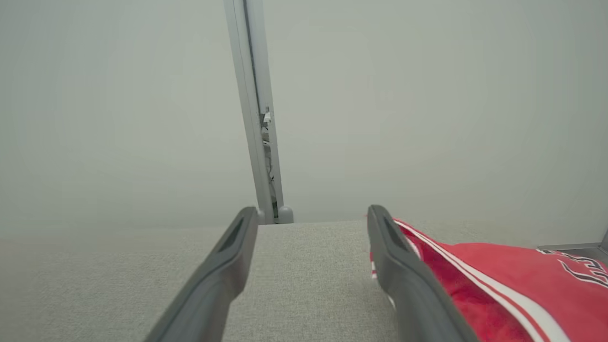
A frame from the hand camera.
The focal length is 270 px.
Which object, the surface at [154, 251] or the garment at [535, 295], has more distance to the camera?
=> surface at [154, 251]
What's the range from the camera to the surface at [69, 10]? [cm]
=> 57.6
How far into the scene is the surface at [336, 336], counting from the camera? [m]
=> 0.221
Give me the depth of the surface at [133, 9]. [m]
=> 0.576
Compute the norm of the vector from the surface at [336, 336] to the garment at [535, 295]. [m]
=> 0.147
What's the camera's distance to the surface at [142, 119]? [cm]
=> 64.8
